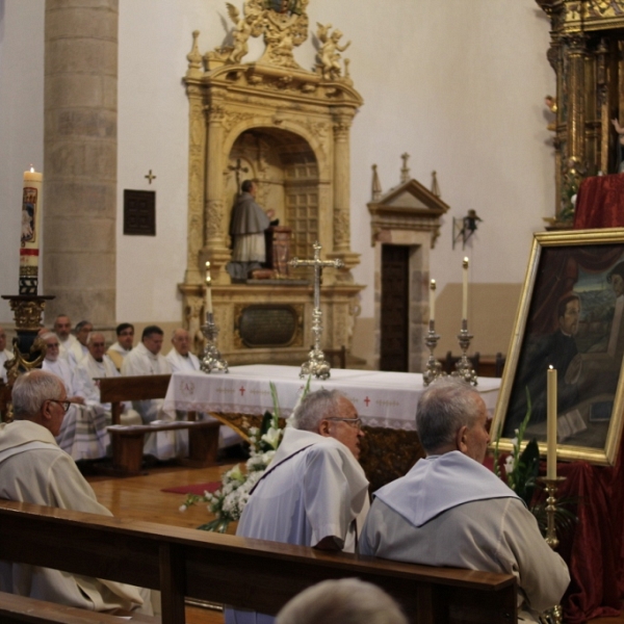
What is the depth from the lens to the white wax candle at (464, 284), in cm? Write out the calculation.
Opposite edges: (466, 256), (464, 320)
Real span parallel to the image plane ≈ 38.5 cm
Span in pixels = √((466 - 464)² + (320 - 256)²) = 64 px
Focal length ≈ 1120 px
Distance = focal length × real span / span in pixels = 1120 × 38.5 / 64 = 673.8 cm
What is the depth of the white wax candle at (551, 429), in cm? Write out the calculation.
Opposite edges: (552, 365), (551, 480)
Real span parallel to the image plane ≈ 39.5 cm
Span in pixels = √((552 - 551)² + (480 - 365)²) = 115 px
Distance = focal length × real span / span in pixels = 1120 × 39.5 / 115 = 384.7 cm
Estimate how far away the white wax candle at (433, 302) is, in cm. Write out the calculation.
Opposite edges: (433, 278), (431, 320)
Real span parallel to the image plane ≈ 26.2 cm
Span in pixels = √((433 - 431)² + (320 - 278)²) = 42 px
Distance = focal length × real span / span in pixels = 1120 × 26.2 / 42 = 698.7 cm
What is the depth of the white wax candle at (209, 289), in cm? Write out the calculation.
Opposite edges: (206, 261), (208, 313)
Real span parallel to the image plane ≈ 37.2 cm
Span in pixels = √((208 - 206)² + (313 - 261)²) = 52 px
Distance = focal length × real span / span in pixels = 1120 × 37.2 / 52 = 801.2 cm
